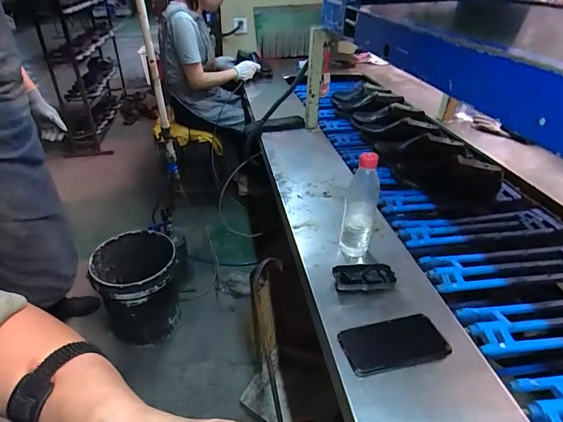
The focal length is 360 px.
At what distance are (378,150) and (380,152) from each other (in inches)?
1.02

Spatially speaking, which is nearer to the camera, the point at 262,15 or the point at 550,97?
the point at 550,97

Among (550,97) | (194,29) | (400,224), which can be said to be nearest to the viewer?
(550,97)

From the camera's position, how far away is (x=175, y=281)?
1366 millimetres

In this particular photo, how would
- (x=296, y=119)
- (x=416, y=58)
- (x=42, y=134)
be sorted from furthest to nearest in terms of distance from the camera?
(x=296, y=119)
(x=42, y=134)
(x=416, y=58)

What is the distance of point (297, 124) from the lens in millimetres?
1417

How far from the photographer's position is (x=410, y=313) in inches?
26.30

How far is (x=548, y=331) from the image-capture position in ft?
2.296

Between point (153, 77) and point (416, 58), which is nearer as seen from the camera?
point (416, 58)

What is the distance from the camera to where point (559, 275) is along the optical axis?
2.734ft

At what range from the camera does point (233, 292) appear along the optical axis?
64.60 inches

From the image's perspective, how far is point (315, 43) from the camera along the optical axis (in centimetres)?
123.2

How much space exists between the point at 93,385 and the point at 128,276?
1.357 metres

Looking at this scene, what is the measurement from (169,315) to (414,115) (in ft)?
4.002

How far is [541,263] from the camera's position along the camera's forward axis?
0.858 metres

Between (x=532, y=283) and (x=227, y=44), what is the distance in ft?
7.703

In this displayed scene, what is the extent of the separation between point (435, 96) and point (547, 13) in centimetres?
107.1

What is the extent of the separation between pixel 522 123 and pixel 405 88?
1.934m

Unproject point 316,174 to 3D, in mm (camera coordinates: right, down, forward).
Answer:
(103, -109, 1101)

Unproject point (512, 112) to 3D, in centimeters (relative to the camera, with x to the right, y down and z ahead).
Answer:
(28.9, -12.5, 48.5)

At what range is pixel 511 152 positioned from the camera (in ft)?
4.335

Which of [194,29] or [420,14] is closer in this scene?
[420,14]

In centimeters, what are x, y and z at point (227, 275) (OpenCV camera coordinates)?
(-25.4, 30.0, 164.7)
